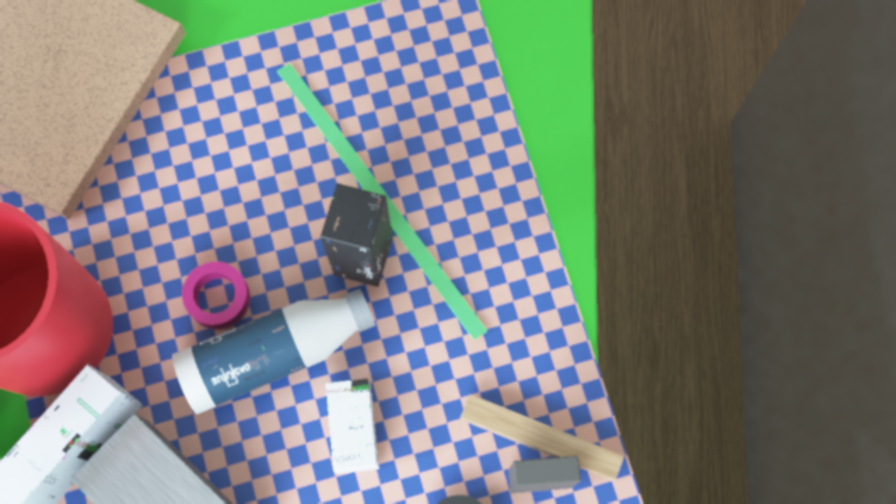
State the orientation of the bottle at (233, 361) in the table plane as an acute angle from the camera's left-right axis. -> 24°
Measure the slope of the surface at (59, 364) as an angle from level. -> 89°
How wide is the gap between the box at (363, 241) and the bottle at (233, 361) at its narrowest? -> 10 mm
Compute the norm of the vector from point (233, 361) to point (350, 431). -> 99 mm
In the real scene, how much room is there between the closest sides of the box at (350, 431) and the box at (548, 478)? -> 96 mm
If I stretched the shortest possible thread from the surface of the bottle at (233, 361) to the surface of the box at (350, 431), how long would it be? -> 17 mm
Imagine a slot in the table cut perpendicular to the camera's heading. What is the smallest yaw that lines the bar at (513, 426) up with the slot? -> 22°
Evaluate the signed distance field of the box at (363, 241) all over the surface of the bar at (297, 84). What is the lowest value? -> 4 mm
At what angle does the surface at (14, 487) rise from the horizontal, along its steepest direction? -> 0°
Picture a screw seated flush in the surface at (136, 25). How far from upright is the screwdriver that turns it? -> 0°
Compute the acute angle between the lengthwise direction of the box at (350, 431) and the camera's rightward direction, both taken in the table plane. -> 83°
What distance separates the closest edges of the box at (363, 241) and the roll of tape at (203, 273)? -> 66 mm
